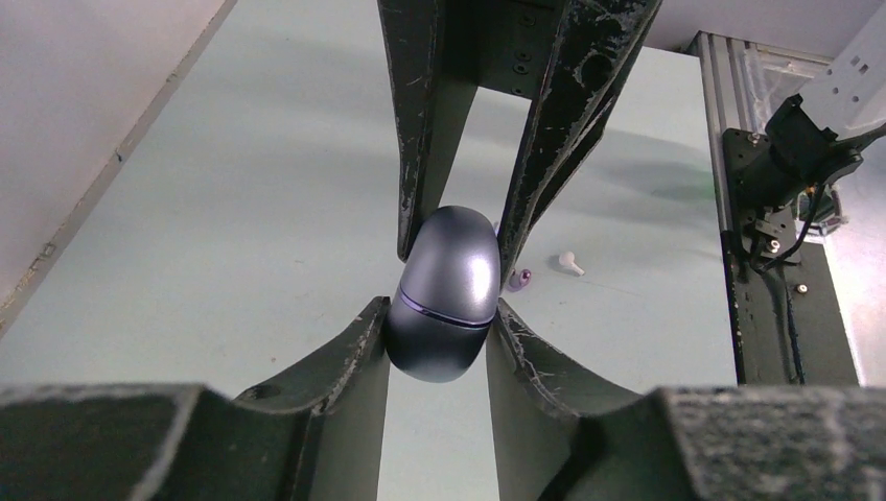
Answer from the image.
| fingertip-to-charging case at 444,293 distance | 34 mm |
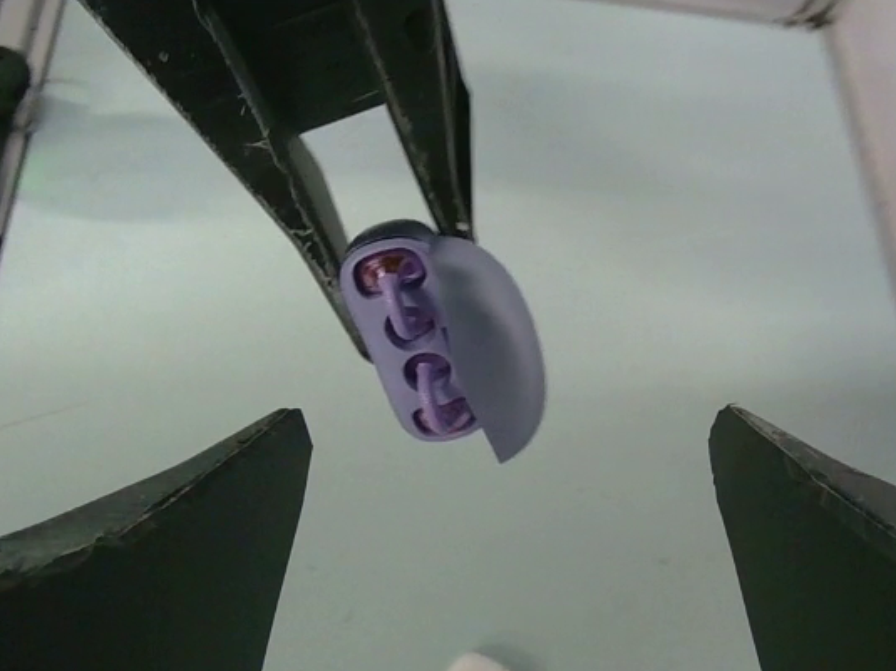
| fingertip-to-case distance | 38 mm |
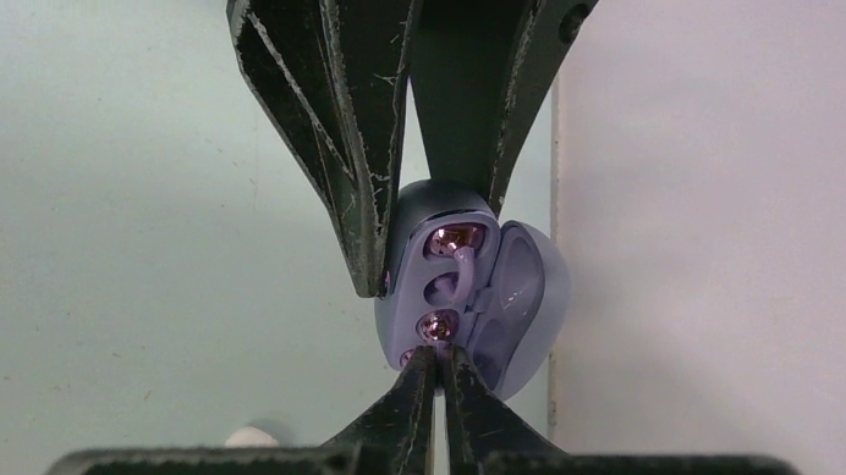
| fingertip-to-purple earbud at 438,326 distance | 12 mm |
